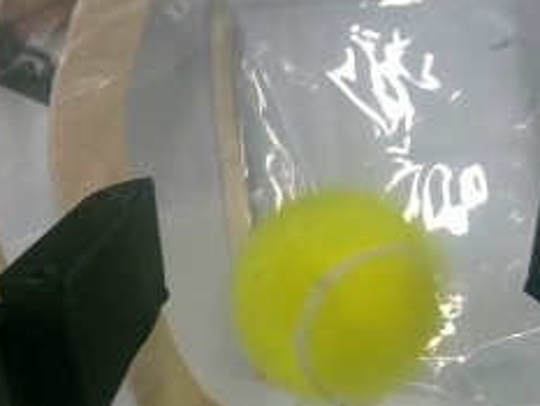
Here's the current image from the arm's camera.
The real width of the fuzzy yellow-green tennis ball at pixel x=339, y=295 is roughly 10 cm.
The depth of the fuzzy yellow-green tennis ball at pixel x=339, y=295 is 25 cm.
